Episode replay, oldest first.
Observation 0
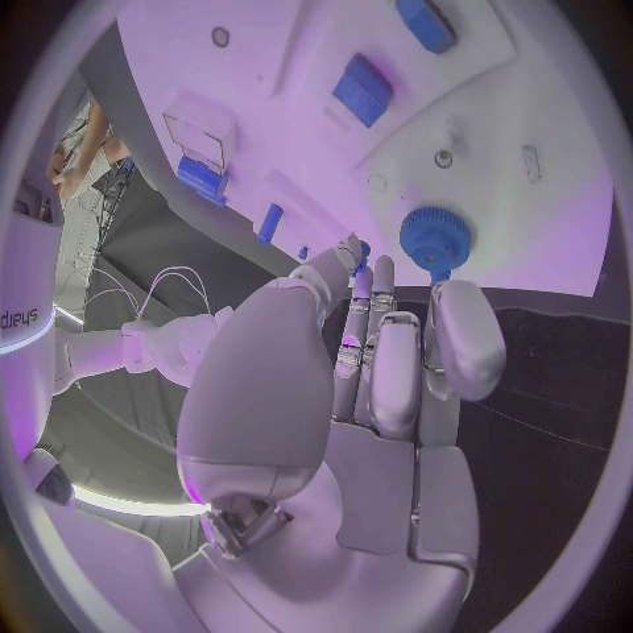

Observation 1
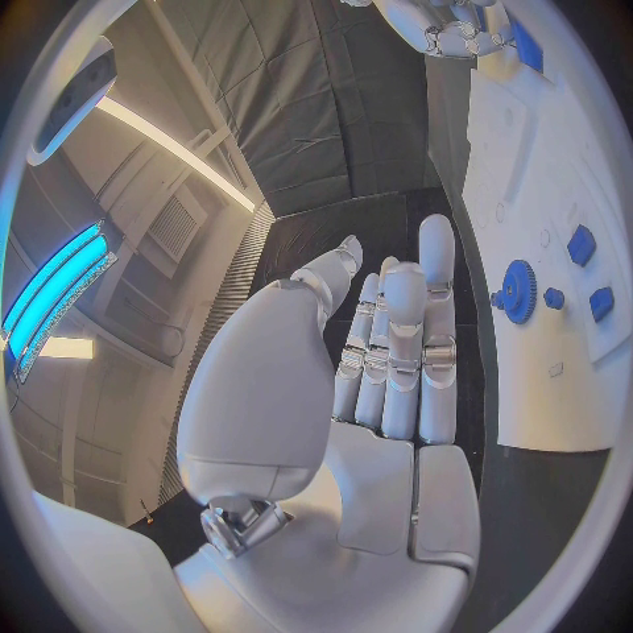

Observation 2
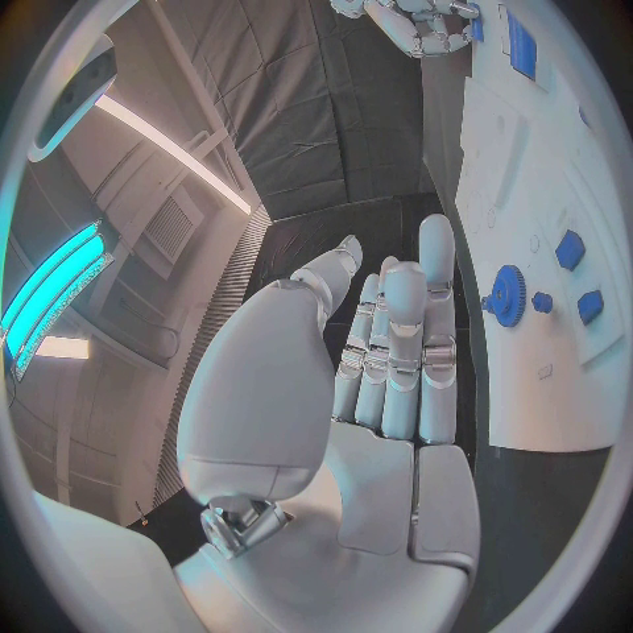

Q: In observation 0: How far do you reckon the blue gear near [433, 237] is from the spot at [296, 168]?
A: 4.9 inches
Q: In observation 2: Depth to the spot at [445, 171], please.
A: 12.6 inches
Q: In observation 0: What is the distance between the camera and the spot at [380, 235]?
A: 6.6 inches
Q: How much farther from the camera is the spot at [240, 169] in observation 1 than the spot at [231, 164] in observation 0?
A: 77.9 inches
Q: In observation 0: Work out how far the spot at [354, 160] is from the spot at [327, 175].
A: 1.2 inches
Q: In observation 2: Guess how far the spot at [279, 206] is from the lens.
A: 48.6 inches
